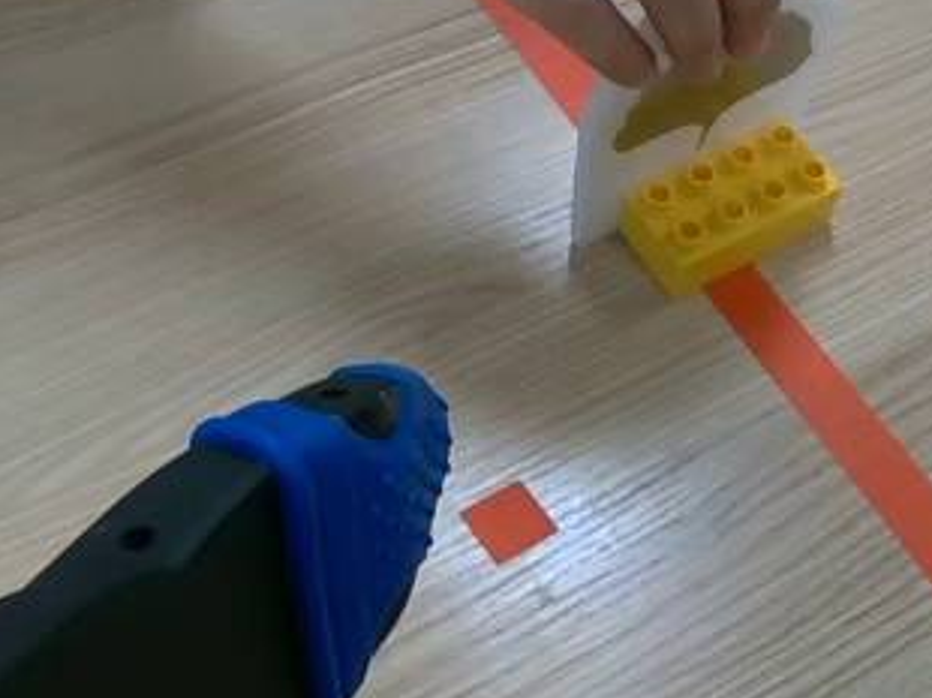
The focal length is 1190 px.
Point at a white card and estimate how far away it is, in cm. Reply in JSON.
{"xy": [638, 130], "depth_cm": 34.8}
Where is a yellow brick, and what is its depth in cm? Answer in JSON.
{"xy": [753, 194], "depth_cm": 37.4}
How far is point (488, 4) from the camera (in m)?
0.445
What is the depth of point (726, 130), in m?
0.375
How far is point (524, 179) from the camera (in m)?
0.400
